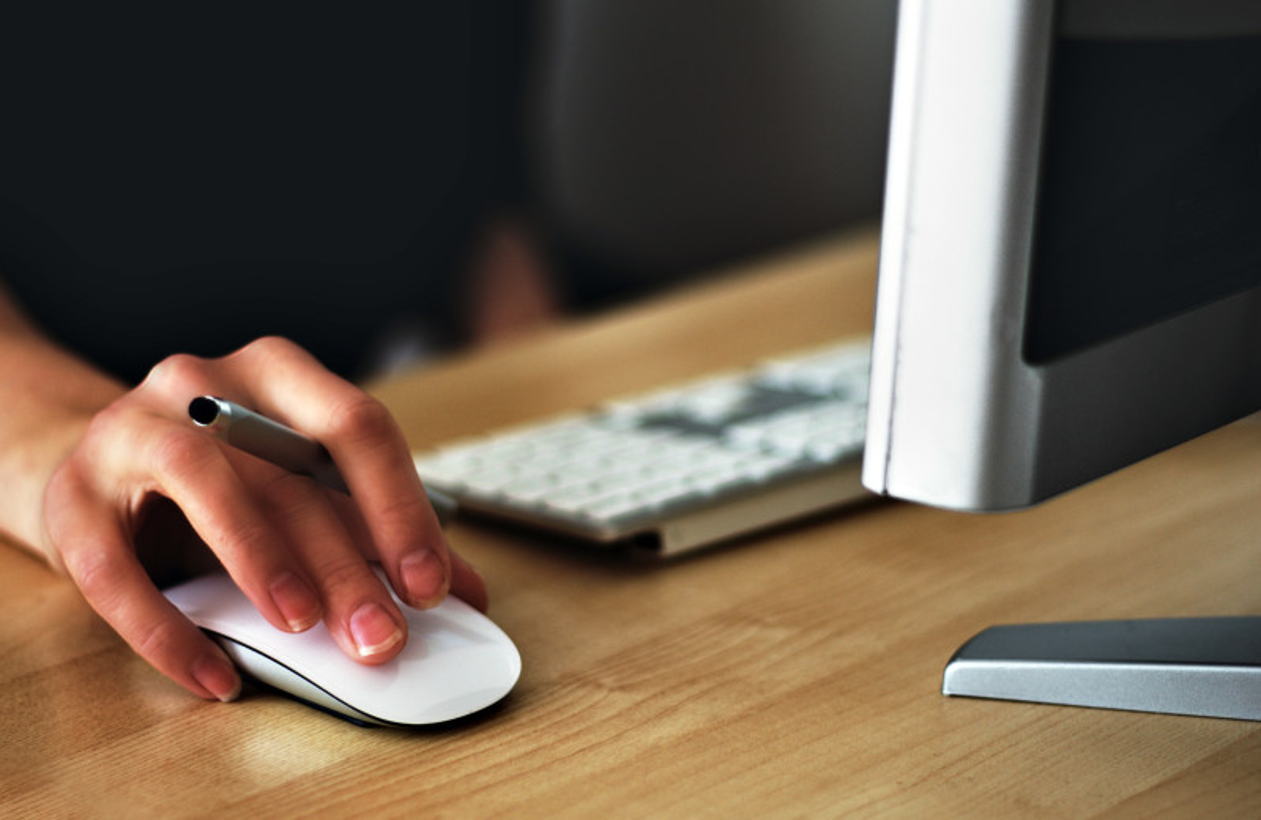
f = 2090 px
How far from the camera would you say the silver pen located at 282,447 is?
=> About 60.8 centimetres.
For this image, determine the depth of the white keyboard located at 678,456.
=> About 76.0 centimetres.
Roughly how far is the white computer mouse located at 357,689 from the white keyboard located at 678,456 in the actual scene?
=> About 21.7 centimetres.
